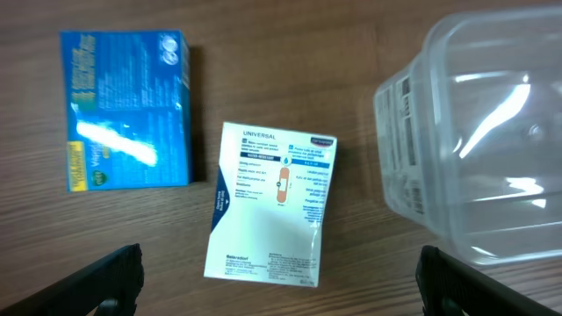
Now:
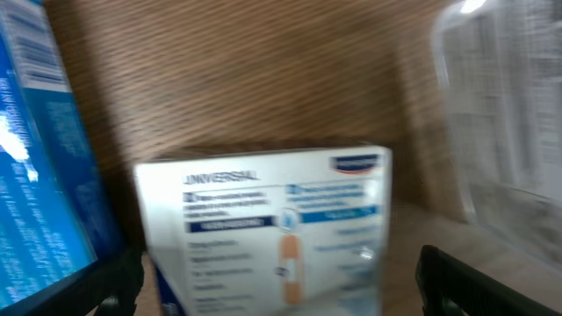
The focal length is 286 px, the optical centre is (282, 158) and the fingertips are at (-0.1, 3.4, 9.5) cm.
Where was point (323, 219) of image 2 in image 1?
[302, 163]
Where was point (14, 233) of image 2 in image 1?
[158, 143]
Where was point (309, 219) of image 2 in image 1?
[296, 162]
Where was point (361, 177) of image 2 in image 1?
[323, 148]
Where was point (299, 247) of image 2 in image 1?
[288, 174]
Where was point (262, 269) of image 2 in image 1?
[270, 181]
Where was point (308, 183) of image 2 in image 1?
[299, 146]
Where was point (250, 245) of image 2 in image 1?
[266, 168]
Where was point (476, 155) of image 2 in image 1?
[386, 158]
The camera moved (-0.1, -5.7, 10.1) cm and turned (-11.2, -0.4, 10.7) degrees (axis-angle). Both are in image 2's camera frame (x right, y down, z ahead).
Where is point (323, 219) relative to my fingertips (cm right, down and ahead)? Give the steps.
Match in image 1: (302, 163)
Lens distortion: small
Without the rotation = (302, 163) rotated by (11.2, 0.4, -10.7) degrees = (300, 103)
Parallax in y = 103 − 219 = -116 px
Pixels from centre = 103 − 158 = -55 px
Depth = (focal length × move down − pixels from centre × move ahead) ÷ parallax = (286 × (-5.7) − (-55) × 10.1) ÷ (-116) = (-1630.2 − (-555.5)) ÷ (-116) = -1074.7 ÷ (-116) = 9.3 cm
Right of the camera = (x − centre x) × depth ÷ focal length = (323 − 282) × 9.3 ÷ 286 = 1.3 cm
Down from the camera = (y − centre y) × depth ÷ focal length = (219 − 158) × 9.3 ÷ 286 = 2.0 cm
Offset = (right, down, depth) − fingertips = (1.3, 2.0, 9.3) − (-0.1, 3.4, 9.5) = (1.4, -1.4, -0.2) cm
Between the fingers? maybe
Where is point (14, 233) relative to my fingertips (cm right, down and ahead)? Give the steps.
Match in image 1: (158, 143)
Lens distortion: small
Without the rotation = (158, 143) rotated by (11.2, 0.4, -10.7) degrees = (152, 110)
Parallax in x = 152 − 14 = 138 px
Pixels from centre = 152 − 282 = -130 px
Depth = (focal length × move right − pixels from centre × move ahead) ÷ parallax = (286 × (-0.1) − (-130) × 10.1) ÷ 138 = (-28.6 − (-1313)) ÷ 138 = 1284.4 ÷ 138 = 9.3 cm
Right of the camera = (x − centre x) × depth ÷ focal length = (14 − 282) × 9.3 ÷ 286 = -8.7 cm
Down from the camera = (y − centre y) × depth ÷ focal length = (233 − 158) × 9.3 ÷ 286 = 2.4 cm
Offset = (right, down, depth) − fingertips = (-8.7, 2.4, 9.3) − (-0.1, 3.4, 9.5) = (-8.6, -1.0, -0.2) cm
Between the fingers? no
